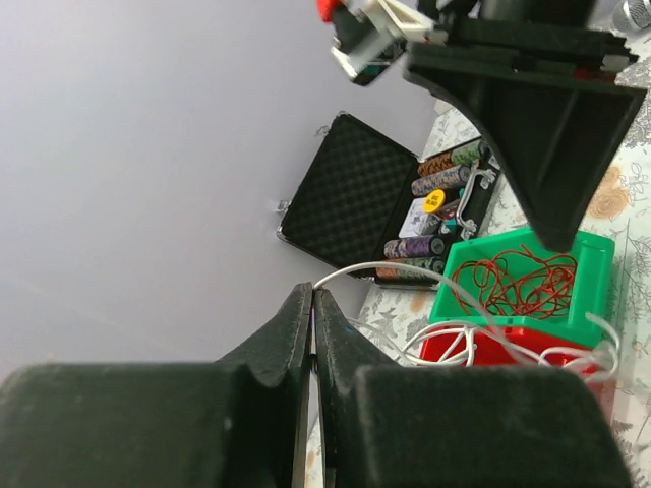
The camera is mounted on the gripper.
* **closer one (point [34, 228], point [486, 65]):** point [486, 65]
* **point [436, 260] depth (from camera) (centimeters):** 63.6
* **distance camera to point [185, 310] (centimeters):** 70.4
* **point [30, 268] camera distance (centimeters):** 61.5
* **point [486, 65] to point [436, 260] straight line (centimeters):** 48.4
